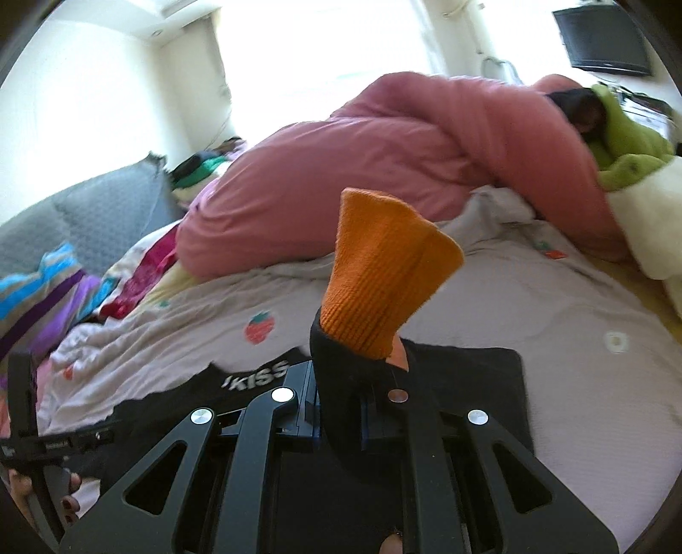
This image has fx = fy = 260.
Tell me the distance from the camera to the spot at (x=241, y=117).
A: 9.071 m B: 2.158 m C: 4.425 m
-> B
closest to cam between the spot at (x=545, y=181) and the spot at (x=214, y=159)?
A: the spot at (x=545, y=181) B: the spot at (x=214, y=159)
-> A
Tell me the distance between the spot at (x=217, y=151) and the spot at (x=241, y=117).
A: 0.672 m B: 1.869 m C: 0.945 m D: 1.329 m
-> A
